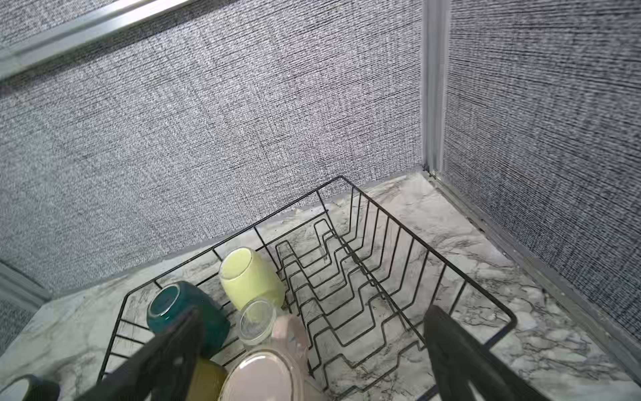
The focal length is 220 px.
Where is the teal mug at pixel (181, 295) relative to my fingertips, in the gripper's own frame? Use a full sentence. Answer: Measured from the fingertips in the gripper frame, the teal mug at pixel (181, 295) lies 7.3 inches left, 7.2 inches down and 6.5 inches forward.
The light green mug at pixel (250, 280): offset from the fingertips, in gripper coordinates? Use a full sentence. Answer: The TCP reaches the light green mug at pixel (250, 280) after a tool-frame translation of 3.4 inches left, 6.7 inches down and 7.1 inches forward.
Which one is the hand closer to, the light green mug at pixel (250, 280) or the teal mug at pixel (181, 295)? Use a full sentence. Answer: In the comparison of the light green mug at pixel (250, 280) and the teal mug at pixel (181, 295), the gripper's nearest is the light green mug.
